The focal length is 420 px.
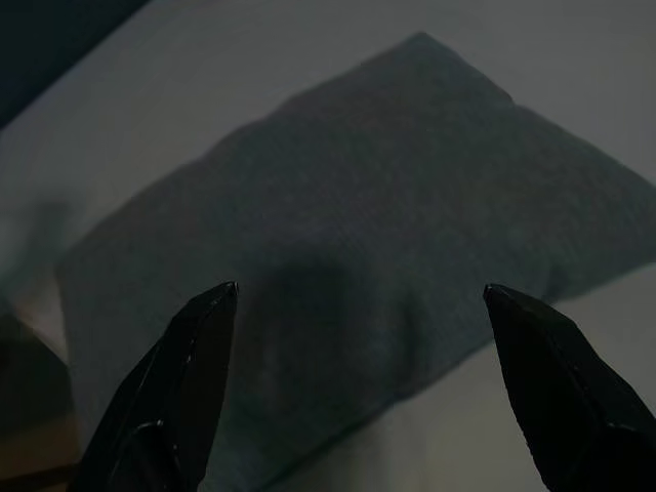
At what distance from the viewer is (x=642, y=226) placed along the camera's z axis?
0.22 meters

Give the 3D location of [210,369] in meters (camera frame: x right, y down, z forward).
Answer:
(-0.024, 0.027, 0.087)

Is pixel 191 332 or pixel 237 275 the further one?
pixel 237 275

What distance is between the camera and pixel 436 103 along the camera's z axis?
0.28 metres

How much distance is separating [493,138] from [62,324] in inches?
12.16

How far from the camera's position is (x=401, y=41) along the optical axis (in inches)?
13.12

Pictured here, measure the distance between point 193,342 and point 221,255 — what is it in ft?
0.55

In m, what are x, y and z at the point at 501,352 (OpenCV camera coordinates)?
(0.043, 0.027, 0.100)

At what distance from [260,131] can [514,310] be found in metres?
0.24

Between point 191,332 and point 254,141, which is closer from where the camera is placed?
point 191,332

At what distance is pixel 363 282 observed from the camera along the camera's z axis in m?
0.22

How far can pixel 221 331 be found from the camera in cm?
9.8

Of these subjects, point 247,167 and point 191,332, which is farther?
point 247,167

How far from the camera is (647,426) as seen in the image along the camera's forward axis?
6.3cm

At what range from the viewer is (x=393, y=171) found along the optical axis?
0.25 metres

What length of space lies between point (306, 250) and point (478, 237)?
0.308 ft

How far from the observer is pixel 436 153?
0.839ft

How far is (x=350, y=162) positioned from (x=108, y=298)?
0.578 feet

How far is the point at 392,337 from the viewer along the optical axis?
0.21m

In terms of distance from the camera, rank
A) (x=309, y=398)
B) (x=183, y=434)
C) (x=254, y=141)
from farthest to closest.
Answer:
1. (x=254, y=141)
2. (x=309, y=398)
3. (x=183, y=434)

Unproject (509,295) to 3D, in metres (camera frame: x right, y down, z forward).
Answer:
(0.044, 0.013, 0.099)

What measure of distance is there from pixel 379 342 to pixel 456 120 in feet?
0.50

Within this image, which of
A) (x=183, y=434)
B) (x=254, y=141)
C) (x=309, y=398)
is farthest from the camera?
(x=254, y=141)
